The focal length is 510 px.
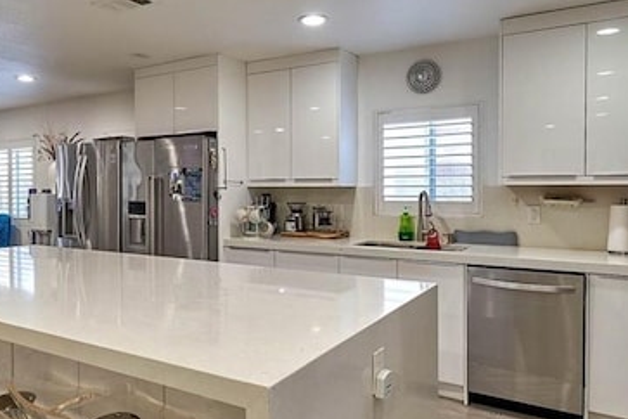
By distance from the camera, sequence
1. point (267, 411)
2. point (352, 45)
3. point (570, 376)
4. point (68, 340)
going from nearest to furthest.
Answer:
point (267, 411) → point (68, 340) → point (570, 376) → point (352, 45)

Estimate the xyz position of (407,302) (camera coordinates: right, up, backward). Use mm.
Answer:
(305, -303, -1697)

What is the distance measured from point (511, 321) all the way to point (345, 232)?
1.56 meters

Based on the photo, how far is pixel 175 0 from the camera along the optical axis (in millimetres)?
2859

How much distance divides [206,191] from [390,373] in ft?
9.34

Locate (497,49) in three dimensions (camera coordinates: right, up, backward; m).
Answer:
(1.28, 1.13, -3.61)

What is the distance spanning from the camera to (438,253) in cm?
320

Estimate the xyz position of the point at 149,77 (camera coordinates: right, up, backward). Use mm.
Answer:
(-1449, 1165, -4381)

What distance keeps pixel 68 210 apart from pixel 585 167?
4377mm

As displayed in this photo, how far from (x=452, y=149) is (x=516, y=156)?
2.06ft

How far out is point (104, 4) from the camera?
2.89m

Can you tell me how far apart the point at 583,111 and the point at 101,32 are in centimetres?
313

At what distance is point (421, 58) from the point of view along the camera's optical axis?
12.8ft

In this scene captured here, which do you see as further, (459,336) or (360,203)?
(360,203)

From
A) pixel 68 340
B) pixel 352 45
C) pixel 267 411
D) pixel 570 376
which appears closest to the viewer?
pixel 267 411

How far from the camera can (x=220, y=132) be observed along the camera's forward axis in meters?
4.02

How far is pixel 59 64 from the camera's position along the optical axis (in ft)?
14.2

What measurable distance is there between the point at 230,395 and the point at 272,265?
2.81 m

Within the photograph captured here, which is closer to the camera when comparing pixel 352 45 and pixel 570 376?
pixel 570 376

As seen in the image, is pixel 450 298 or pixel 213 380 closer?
pixel 213 380

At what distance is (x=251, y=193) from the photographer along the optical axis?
4.44 m

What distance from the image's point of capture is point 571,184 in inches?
125

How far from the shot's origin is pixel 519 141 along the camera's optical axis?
10.6ft
